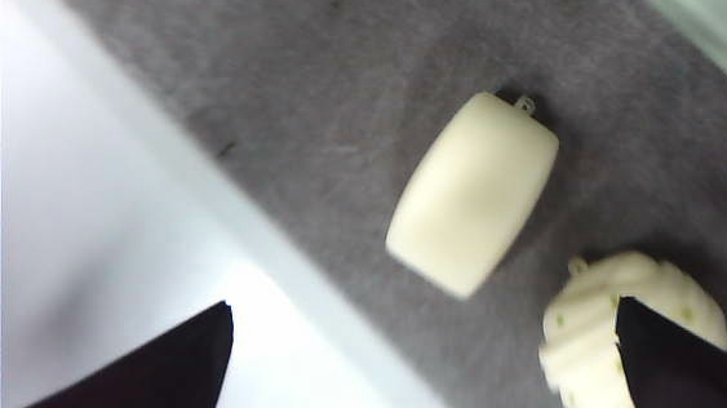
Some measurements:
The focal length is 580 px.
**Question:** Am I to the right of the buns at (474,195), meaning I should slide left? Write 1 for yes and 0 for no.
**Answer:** 0

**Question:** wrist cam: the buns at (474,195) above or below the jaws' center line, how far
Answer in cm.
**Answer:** Looks like 0.5 centimeters up.

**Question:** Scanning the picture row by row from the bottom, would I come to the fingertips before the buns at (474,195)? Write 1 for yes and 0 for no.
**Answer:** 1.

